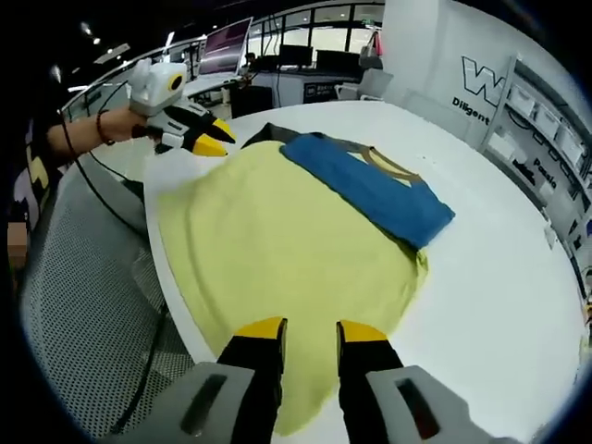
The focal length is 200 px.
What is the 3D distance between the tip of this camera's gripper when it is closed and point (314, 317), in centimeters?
5.1

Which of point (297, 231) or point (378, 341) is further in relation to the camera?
point (297, 231)

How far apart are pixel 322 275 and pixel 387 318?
0.271ft

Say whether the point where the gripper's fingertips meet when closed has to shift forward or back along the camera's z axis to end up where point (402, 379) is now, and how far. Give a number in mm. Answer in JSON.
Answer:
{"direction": "back", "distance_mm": 82}

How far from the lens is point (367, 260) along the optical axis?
0.706 ft

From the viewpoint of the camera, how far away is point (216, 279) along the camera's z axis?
0.610 feet

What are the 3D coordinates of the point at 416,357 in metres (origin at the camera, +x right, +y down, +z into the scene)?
(0.111, 0.128, 0.145)

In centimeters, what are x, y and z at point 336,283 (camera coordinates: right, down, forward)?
(3.0, 5.4, 19.5)

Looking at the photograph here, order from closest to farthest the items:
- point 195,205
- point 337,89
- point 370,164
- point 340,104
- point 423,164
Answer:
point 195,205 < point 370,164 < point 423,164 < point 340,104 < point 337,89

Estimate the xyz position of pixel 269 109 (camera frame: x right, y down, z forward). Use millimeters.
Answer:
(-491, -1594, 2164)

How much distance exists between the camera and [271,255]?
0.21m

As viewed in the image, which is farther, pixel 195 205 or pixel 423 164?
pixel 423 164

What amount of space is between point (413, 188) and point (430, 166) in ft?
0.54

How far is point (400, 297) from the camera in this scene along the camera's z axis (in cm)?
18.6

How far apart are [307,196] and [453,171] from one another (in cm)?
43.2

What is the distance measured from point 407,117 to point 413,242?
81.4 cm

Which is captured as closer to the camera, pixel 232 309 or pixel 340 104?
pixel 232 309

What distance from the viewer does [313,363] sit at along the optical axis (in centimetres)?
14.3

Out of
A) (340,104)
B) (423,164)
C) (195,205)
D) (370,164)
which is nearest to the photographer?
(195,205)

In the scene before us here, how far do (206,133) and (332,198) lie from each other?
0.21 meters

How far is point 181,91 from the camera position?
0.18 meters

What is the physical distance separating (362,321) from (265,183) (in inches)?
9.04

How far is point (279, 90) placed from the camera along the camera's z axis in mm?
1906

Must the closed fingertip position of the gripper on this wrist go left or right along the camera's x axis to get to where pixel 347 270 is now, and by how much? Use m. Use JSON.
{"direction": "right", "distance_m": 0.032}

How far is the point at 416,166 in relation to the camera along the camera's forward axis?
0.38 m

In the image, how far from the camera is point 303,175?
30.9 cm

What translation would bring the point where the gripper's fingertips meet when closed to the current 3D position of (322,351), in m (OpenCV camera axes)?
(0.002, 0.052, 0.023)
